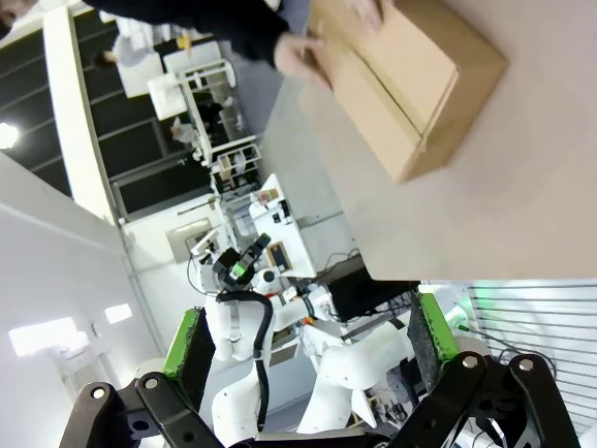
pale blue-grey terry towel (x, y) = no pale blue-grey terry towel visible
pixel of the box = (407, 72)
